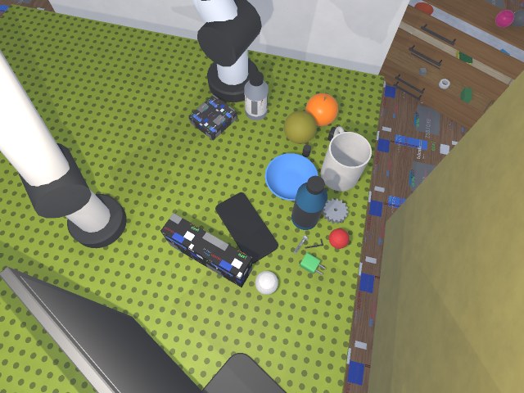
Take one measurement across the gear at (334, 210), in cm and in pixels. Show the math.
Physical size ≈ 4.8 cm
Edges: (331, 221), (339, 200)
Apparent size = √((339 - 331)² + (221 - 200)²) = 22 px
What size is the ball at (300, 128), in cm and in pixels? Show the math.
Physical size ≈ 6.9 cm
Edges: (300, 110), (300, 143)
Apparent size = 143 - 110 = 33 px
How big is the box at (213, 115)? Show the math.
Physical size ≈ 8.7 cm
Edges: (199, 129), (226, 104)
Apparent size = √((226 - 199)² + (129 - 104)²) = 37 px
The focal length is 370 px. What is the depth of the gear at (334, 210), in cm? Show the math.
Depth = focal length × physical size / apparent size = 370 × 4.8 / 22 = 80.7 cm
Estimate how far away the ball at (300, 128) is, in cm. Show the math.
Depth = focal length × physical size / apparent size = 370 × 6.9 / 33 = 77.4 cm
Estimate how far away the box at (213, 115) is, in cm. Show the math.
Depth = focal length × physical size / apparent size = 370 × 8.7 / 37 = 87.0 cm
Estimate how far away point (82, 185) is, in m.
0.553
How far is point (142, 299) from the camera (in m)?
0.688
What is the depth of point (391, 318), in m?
1.327
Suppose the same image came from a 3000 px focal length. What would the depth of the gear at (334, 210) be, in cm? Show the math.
Depth = focal length × physical size / apparent size = 3000 × 4.8 / 22 = 654.5 cm
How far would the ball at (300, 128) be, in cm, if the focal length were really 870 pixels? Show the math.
Depth = focal length × physical size / apparent size = 870 × 6.9 / 33 = 181.9 cm
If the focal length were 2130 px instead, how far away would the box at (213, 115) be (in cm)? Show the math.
Depth = focal length × physical size / apparent size = 2130 × 8.7 / 37 = 500.8 cm
